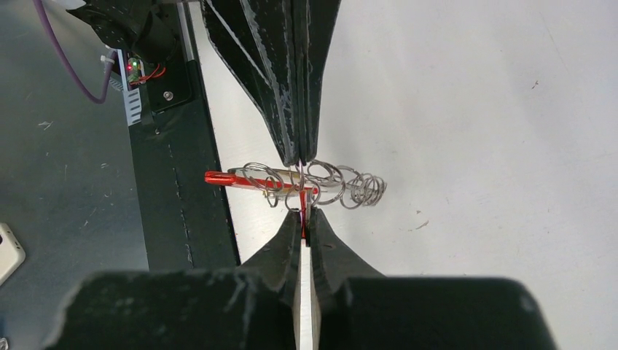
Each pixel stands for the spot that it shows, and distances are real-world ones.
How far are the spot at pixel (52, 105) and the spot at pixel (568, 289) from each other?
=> The segment joining the spot at pixel (52, 105) and the spot at pixel (568, 289) has a length of 775 mm.
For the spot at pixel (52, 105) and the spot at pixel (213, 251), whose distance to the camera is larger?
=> Of the two, the spot at pixel (52, 105) and the spot at pixel (213, 251), the farther is the spot at pixel (52, 105).
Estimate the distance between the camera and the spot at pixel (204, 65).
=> The spot at pixel (204, 65) lies at roughly 471 mm from the camera.
